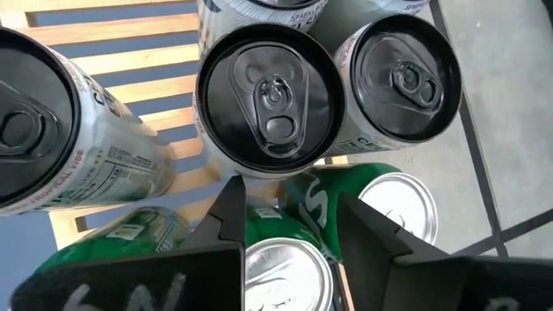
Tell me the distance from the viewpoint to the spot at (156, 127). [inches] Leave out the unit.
9.3

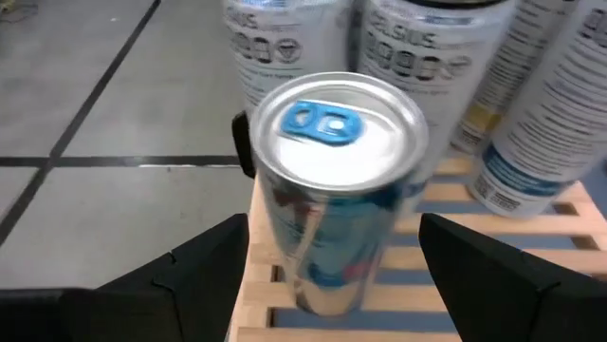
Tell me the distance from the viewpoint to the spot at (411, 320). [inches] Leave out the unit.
7.4

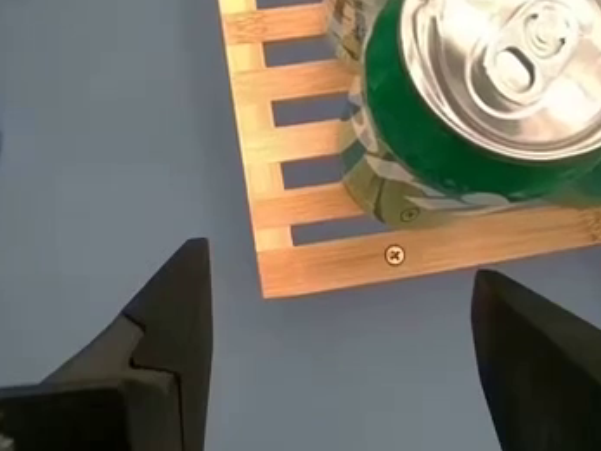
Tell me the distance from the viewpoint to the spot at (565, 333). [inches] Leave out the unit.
3.0

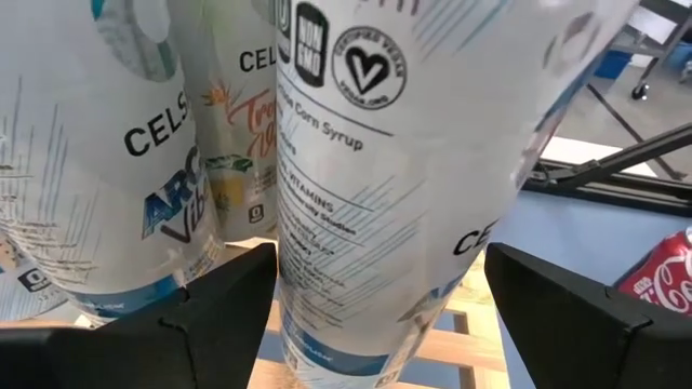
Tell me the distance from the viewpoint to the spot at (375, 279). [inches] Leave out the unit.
3.1

